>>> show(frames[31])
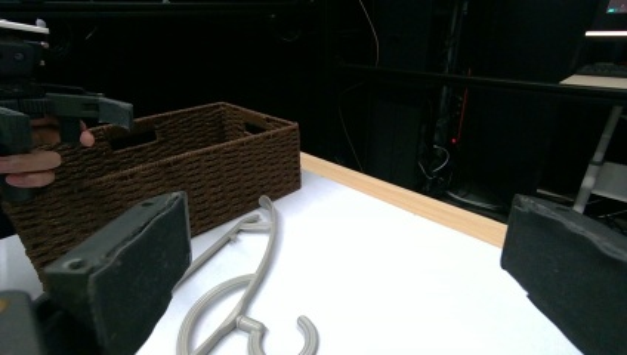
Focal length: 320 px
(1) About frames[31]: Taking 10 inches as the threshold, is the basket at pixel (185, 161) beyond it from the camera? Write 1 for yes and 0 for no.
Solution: 1
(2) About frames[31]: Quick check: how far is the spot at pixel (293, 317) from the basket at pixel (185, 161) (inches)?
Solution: 9.4 inches
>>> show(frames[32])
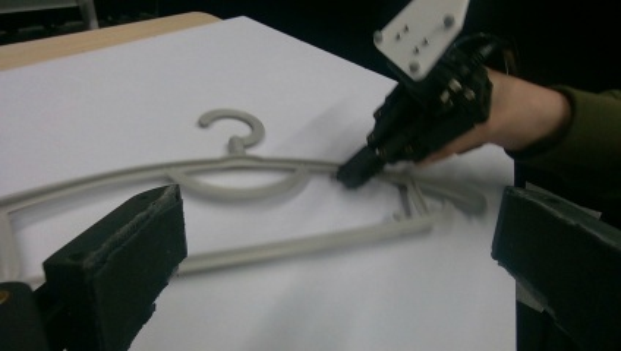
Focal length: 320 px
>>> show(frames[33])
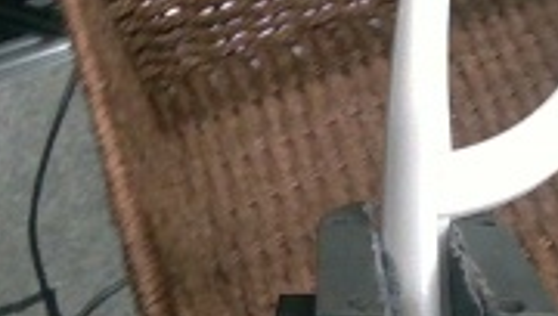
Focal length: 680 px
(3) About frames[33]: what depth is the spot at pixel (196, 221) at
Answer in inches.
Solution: 13.0 inches
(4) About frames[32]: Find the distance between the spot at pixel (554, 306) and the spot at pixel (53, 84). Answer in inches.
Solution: 16.7 inches
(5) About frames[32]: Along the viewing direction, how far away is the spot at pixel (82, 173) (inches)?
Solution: 9.9 inches
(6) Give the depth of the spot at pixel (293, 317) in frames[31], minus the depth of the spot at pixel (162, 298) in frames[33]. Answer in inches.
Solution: 6.1 inches
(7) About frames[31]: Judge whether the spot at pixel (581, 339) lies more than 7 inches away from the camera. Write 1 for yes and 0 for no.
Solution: 0
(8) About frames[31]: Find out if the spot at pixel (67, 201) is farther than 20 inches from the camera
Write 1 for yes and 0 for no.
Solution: 0
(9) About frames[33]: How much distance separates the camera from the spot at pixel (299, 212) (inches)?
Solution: 12.8 inches
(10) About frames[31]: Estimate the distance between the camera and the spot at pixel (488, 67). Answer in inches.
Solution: 56.3 inches
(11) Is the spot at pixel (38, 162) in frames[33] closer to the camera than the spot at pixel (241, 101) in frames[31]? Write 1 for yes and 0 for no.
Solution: 0
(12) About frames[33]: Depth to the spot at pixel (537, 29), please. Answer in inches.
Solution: 14.1 inches
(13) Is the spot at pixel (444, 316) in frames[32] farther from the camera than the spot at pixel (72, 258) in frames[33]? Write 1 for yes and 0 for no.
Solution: 0
